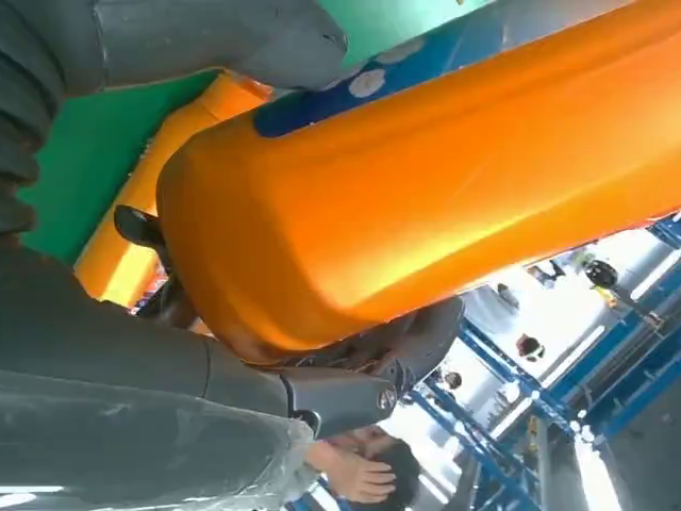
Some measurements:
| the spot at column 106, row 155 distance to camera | 287 millimeters |
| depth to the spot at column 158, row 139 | 296 millimeters |
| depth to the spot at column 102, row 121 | 269 millimeters |
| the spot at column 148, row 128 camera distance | 299 millimeters |
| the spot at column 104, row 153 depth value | 285 millimeters |
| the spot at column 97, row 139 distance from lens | 274 millimeters |
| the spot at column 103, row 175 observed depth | 295 millimeters |
